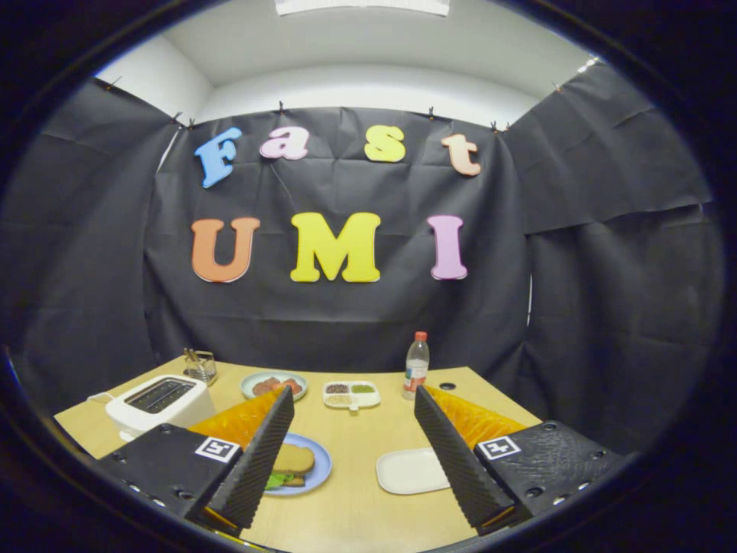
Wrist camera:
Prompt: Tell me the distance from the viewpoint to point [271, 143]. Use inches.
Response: Depth: 37.3 inches.

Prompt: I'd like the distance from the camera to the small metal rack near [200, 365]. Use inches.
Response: Its depth is about 21.9 inches.

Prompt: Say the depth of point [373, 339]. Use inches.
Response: 38.5 inches.

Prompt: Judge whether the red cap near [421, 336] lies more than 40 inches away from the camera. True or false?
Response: false

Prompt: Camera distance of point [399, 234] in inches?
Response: 40.0 inches.

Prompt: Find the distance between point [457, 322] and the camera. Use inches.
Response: Its depth is about 40.4 inches.

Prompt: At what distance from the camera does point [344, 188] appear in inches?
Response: Looks like 39.1 inches.

